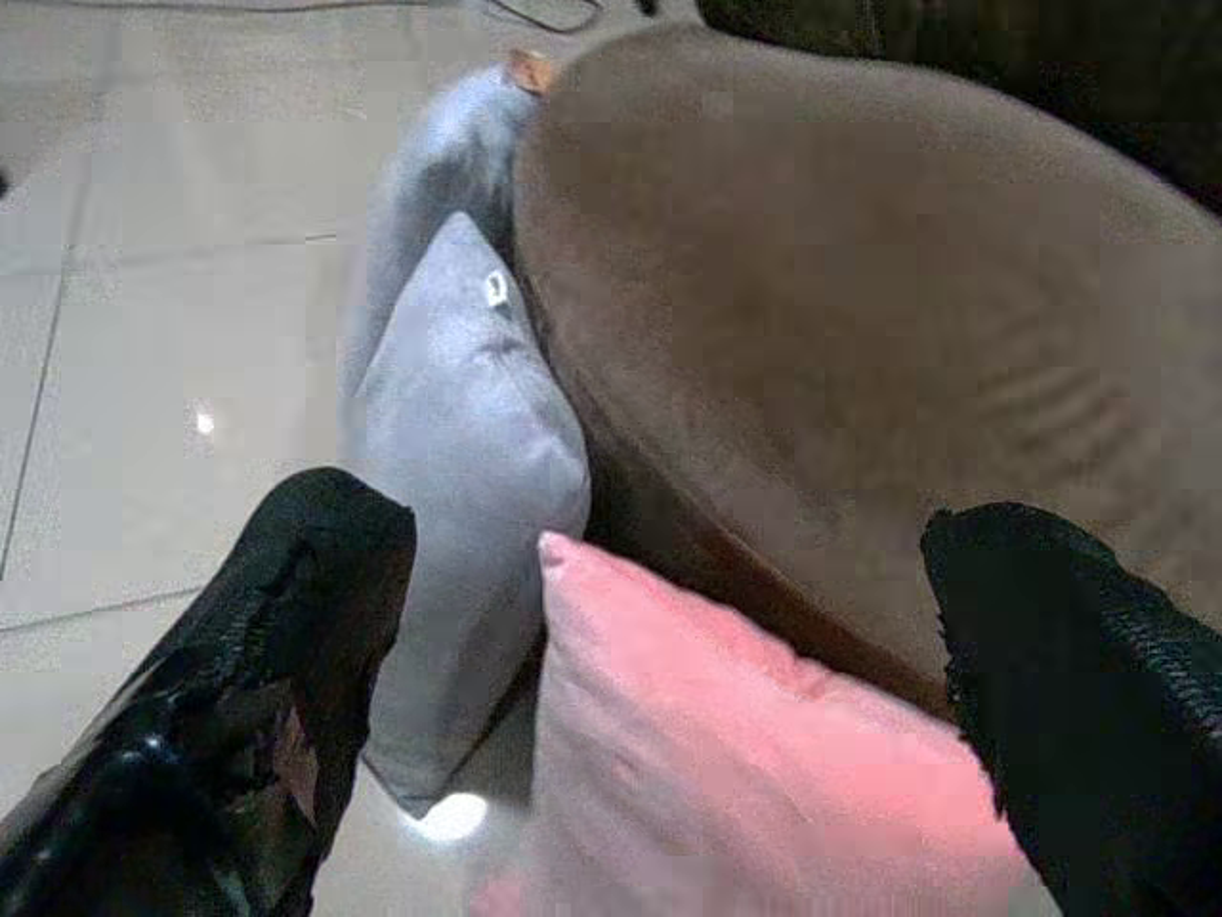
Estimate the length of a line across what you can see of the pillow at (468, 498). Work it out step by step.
Real size ≈ 36.9 cm
Endpoints: (447, 221), (486, 726)
Size in the image = √((486 − 447)² + (726 − 221)²) = 507 px
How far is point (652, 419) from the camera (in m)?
0.426
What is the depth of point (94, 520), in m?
0.826
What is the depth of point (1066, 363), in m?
0.427
